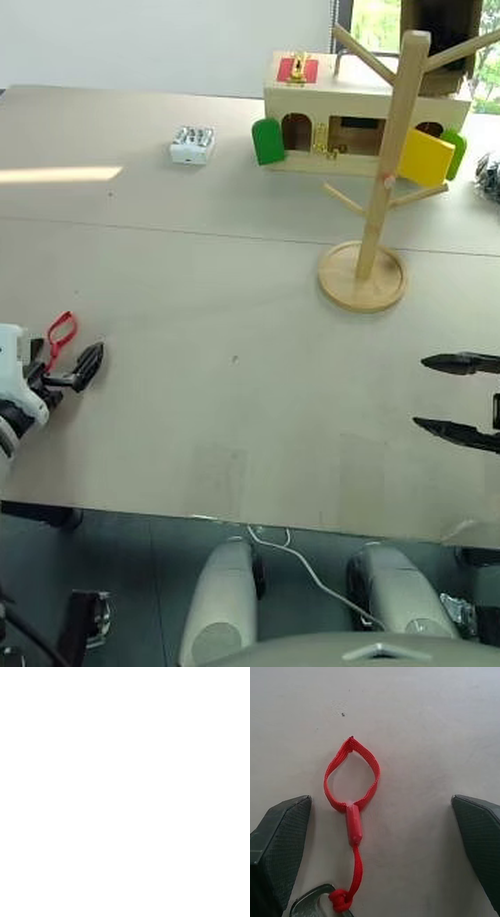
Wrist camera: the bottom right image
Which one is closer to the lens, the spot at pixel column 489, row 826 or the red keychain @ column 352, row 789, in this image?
The spot at pixel column 489, row 826 is closer to the camera.
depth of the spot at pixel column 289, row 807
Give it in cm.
It's 7.6 centimeters away.
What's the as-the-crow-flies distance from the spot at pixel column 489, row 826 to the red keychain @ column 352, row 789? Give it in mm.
Close to 65 millimeters.
